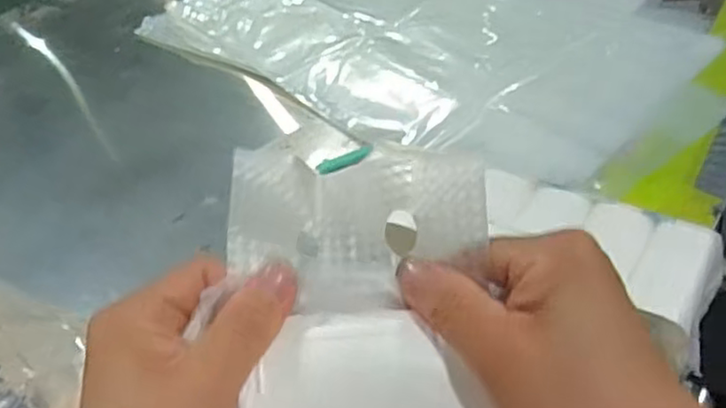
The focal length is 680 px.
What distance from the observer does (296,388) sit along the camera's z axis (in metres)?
0.257

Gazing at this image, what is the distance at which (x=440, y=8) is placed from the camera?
1.235 m

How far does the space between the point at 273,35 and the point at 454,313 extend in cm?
106.9

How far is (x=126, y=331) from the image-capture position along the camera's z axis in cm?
25.0

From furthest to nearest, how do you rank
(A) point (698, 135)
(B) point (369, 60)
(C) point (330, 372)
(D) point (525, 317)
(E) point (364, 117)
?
(B) point (369, 60)
(E) point (364, 117)
(A) point (698, 135)
(C) point (330, 372)
(D) point (525, 317)

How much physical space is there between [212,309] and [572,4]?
1.103 m

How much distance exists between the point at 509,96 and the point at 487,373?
0.816 metres

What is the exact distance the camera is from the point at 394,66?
43.76 inches

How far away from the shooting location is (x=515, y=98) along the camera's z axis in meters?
0.996

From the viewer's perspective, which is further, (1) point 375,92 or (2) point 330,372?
(1) point 375,92

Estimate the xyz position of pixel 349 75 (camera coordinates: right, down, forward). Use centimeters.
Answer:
(-2.0, -20.7, 110.5)

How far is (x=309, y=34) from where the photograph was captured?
121.6 centimetres

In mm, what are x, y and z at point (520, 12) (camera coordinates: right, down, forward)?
(279, -336, 1190)

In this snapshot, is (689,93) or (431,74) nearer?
(689,93)

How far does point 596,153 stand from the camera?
90.3cm

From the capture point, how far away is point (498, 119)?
96.8cm

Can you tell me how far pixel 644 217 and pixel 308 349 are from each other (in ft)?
1.666

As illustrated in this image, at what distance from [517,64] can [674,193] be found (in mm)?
357

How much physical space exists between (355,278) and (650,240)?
0.455 m

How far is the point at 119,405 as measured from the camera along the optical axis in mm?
237

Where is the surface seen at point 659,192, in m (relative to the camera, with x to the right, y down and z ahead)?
(0.362, -0.015, 0.808)

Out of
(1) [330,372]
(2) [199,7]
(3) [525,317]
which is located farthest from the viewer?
(2) [199,7]
